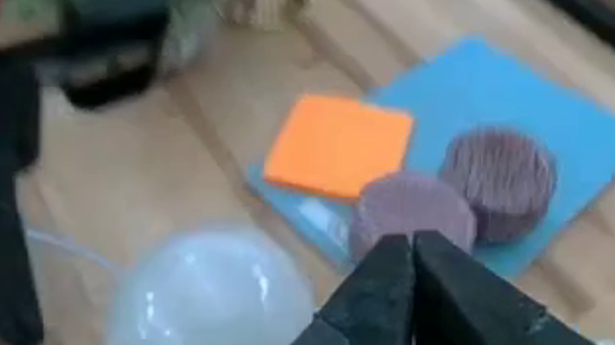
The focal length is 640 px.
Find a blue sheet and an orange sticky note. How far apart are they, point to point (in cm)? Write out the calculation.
Blue sheet: at (470, 89), depth ~ 44.6 cm
Orange sticky note: at (340, 148), depth ~ 39.0 cm
Gap in the image plane ~ 9.8 cm
Depth gap = 44.6 - 39.0 = 5.6 cm
Total distance = sqrt(gap in the image plane**2 + depth gap**2) = sqrt(9.8**2 + 5.6**2) = 11.3 cm
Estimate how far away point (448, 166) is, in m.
0.35
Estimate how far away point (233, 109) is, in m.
0.42
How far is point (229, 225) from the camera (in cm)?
36.1
